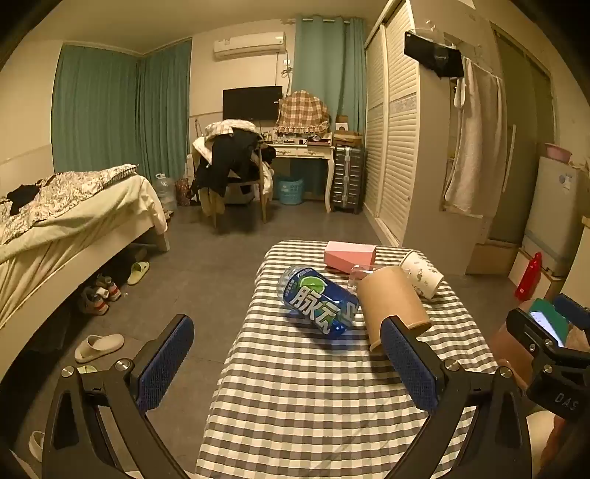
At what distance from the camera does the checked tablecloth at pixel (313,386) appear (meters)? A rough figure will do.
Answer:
about 0.23 m
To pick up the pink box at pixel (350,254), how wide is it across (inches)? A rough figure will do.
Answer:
about 2 in
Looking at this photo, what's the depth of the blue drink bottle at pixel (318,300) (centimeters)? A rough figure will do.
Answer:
about 29 cm
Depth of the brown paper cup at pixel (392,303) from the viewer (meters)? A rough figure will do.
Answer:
about 0.24 m
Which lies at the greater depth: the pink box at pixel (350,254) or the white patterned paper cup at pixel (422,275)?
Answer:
the pink box
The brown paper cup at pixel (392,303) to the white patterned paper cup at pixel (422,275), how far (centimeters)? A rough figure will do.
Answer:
about 17 cm
